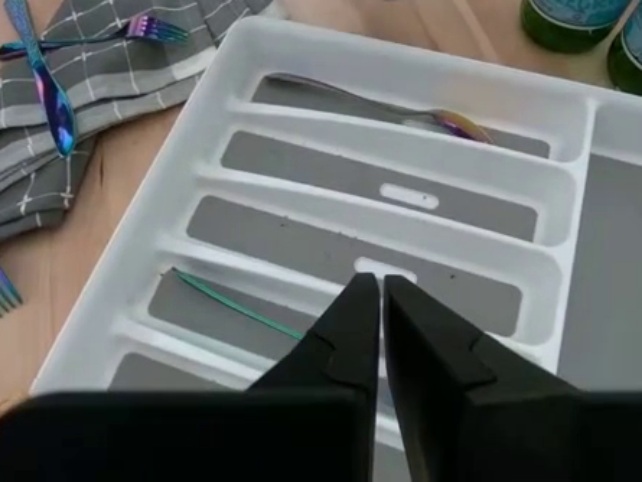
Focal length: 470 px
Q: Say left or right: where is the gripper relative to the slim purple-blue utensil handle near [54, 98] in the picture?
A: right
Q: If the gripper were moved 21 cm forward, would its fingertips pass beyond the slim purple-blue utensil handle near [54, 98]? Answer yes or no.
A: no
